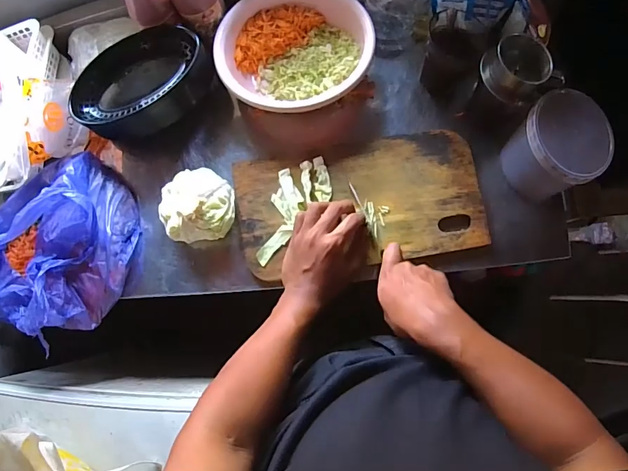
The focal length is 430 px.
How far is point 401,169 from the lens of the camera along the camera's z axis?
60.6 cm

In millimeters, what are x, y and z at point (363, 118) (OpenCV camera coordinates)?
(73, -174, 625)

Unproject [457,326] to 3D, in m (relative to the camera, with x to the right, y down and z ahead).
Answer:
(0.149, 0.094, 0.425)

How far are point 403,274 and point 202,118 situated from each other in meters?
0.396

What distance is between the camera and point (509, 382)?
0.374 m

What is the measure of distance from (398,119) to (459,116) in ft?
0.330

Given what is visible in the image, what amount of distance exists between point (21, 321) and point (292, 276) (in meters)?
0.402

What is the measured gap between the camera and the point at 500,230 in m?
0.605

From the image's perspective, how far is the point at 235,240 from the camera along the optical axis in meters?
0.620

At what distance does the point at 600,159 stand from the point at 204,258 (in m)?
0.568

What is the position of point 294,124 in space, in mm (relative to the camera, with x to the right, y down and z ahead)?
(-29, -164, 624)

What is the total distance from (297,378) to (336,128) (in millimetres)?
354

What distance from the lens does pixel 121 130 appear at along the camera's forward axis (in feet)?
2.085

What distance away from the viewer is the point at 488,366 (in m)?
0.392

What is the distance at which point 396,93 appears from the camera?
0.640m

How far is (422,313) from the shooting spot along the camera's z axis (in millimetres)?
445

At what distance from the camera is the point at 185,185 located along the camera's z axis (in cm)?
57.0
